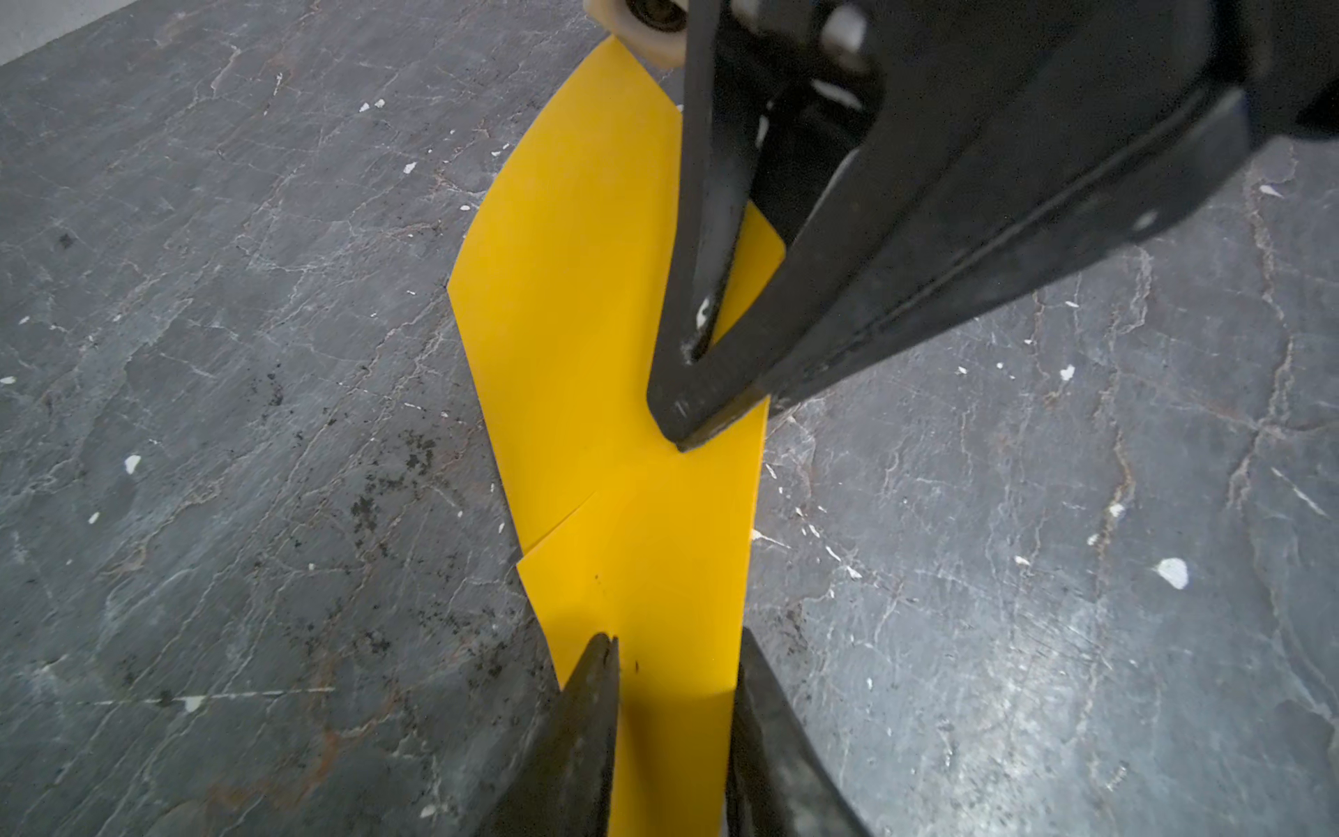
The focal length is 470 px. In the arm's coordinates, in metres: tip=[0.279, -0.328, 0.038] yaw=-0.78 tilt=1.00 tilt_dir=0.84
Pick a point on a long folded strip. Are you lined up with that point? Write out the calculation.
Long folded strip: at (580, 291)
Spot straight below the gripper: (663, 666)
Offset right in the image ~ -0.021 m
Offset up in the image ~ 0.081 m
Image right, in the arm's axes = (cos(yaw), sin(yaw)) = (cos(-0.78), sin(-0.78)) = (0.711, -0.703)
Image up, in the arm's axes = (-sin(yaw), cos(yaw)) = (0.703, 0.711)
Move = offset right * image right + offset up * image up = -0.021 * (0.711, -0.703) + 0.081 * (0.703, 0.711) = (0.042, 0.072) m
New position = tip + move = (0.279, -0.328) + (0.042, 0.072) = (0.321, -0.256) m
Length of the move = sqrt(0.042**2 + 0.072**2) = 0.083 m
Lined up (within 0.02 m)? 0.083 >= 0.02, so no
